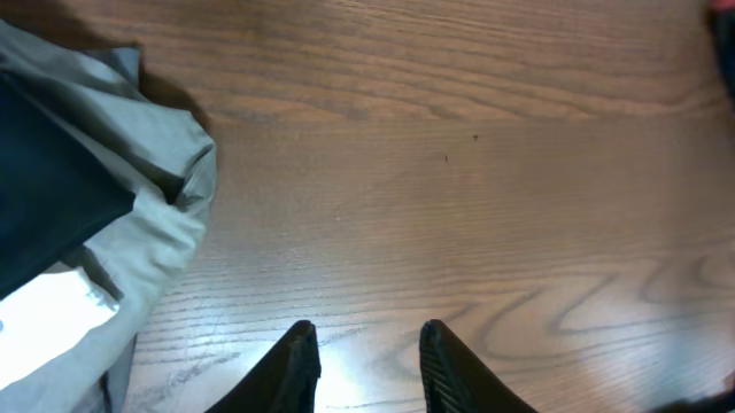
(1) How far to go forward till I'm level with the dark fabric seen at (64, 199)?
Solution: 3.3 in
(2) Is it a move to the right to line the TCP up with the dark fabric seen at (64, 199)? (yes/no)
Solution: no
